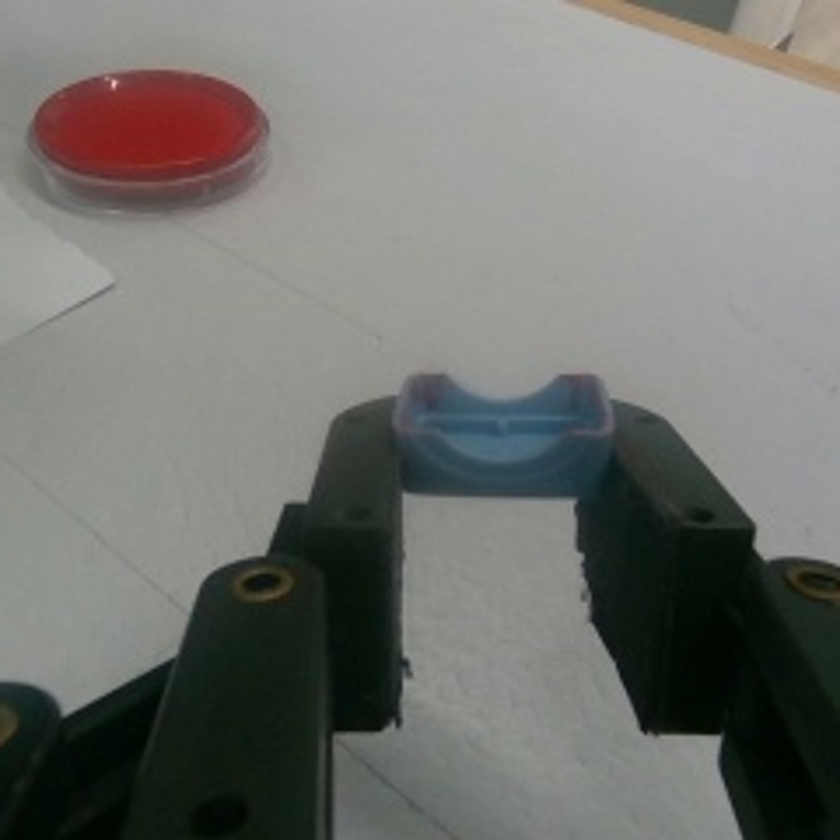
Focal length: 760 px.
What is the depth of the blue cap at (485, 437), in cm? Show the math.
Physical size: about 2.2 cm
Edges: (397, 437), (610, 437)
Size in the image = 610 - 397 = 213 px
Distance = focal length * physical size / size in the image = 760 * 2.2 / 213 = 7.8 cm
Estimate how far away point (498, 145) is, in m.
0.300
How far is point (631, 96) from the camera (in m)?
0.344
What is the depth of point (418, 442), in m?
0.081
